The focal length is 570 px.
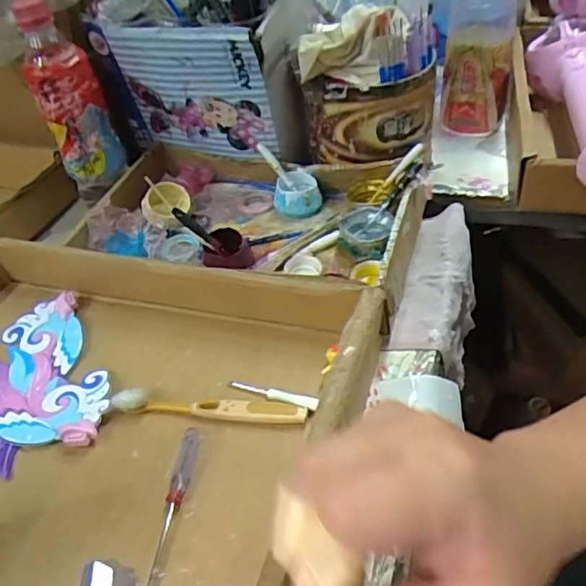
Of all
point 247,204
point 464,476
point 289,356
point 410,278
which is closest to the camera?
point 464,476

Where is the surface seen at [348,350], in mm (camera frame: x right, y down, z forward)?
(35, 37, 366)

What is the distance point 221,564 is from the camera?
1.076 feet

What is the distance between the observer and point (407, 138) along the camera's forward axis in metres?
0.547

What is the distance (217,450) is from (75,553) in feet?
0.333

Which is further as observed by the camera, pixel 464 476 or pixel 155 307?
pixel 155 307

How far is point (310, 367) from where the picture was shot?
42.4cm

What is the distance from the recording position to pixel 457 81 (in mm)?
616

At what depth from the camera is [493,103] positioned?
0.619 m

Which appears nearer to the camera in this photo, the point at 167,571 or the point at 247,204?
the point at 167,571

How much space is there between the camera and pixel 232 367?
428 millimetres

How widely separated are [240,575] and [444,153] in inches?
18.69

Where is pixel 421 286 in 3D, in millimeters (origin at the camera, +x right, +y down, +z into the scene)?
(106, -5, 475)

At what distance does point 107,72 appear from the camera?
0.565m

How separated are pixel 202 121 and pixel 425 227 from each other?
241 millimetres

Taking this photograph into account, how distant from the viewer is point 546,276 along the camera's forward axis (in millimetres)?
789

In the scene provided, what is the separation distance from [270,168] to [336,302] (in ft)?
0.698

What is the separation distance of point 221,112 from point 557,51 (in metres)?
0.372

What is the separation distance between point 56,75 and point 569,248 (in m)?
0.640

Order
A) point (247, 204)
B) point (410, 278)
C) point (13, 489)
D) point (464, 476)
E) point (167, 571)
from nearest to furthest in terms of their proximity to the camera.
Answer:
point (464, 476), point (167, 571), point (13, 489), point (410, 278), point (247, 204)

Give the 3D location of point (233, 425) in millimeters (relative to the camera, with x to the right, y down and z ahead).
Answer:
(-41, 90, 390)

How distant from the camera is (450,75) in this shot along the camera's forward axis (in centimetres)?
61.9

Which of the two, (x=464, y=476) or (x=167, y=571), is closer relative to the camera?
(x=464, y=476)
